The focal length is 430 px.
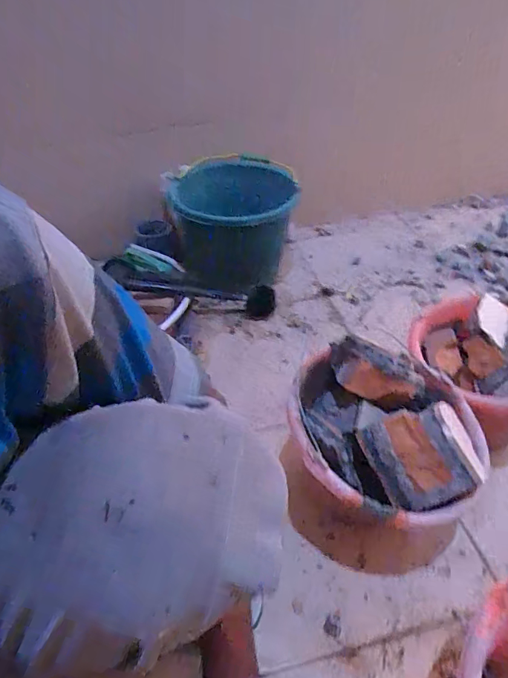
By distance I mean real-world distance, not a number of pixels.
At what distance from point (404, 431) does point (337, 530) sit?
0.189m

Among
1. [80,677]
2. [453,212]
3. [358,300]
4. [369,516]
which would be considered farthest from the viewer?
[453,212]

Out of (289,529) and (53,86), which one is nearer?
(289,529)

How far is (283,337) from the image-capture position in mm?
913

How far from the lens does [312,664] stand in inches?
19.79

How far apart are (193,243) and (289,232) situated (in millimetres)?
340

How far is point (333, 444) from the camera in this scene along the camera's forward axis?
0.549 metres

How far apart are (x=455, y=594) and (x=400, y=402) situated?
0.250 metres

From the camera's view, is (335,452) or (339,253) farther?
(339,253)

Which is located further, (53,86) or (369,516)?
(53,86)

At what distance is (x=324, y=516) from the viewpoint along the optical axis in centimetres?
61.4

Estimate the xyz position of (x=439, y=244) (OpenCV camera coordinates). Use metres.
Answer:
(0.493, -0.252, 1.150)

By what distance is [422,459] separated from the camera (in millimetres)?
494

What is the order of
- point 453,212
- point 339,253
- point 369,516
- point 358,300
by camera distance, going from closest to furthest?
point 369,516, point 358,300, point 339,253, point 453,212

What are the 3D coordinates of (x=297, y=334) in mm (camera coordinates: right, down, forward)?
(91, -10, 913)

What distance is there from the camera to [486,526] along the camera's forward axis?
1.986 feet

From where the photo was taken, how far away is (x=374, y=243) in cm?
114.1

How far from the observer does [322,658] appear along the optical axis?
505mm

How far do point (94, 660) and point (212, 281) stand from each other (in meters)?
0.723

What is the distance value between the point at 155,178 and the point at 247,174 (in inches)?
8.24

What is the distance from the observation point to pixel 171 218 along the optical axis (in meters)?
0.980

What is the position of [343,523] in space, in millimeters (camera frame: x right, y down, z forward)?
(126, 258, 606)

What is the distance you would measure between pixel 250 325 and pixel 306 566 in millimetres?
495
